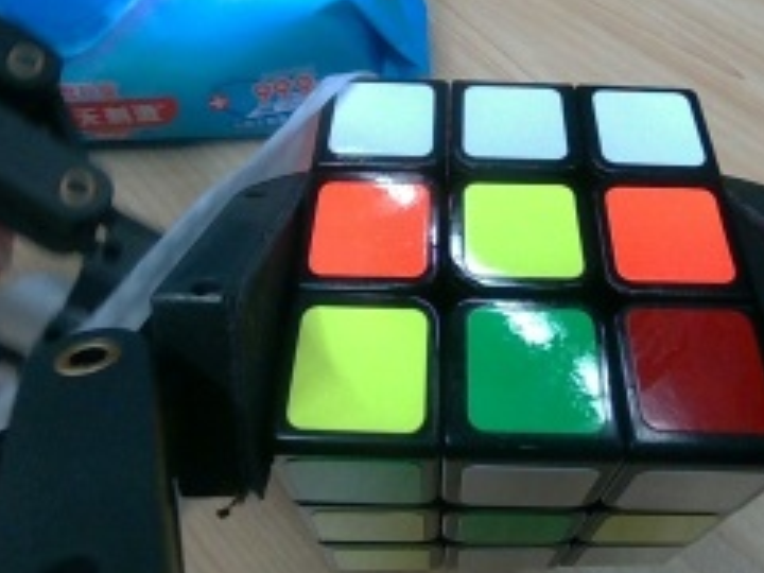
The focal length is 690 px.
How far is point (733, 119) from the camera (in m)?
0.271
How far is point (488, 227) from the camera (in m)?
0.078
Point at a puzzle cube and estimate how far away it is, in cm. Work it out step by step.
Pixel: (514, 275)
Edges: (291, 324), (759, 324)
Span in pixels = 759 - 291 = 468 px
Actual span ≈ 4.9 cm
Depth = focal length × actual span / span in pixels = 690 × 4.9 / 468 = 7.2 cm
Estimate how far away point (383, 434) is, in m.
0.065
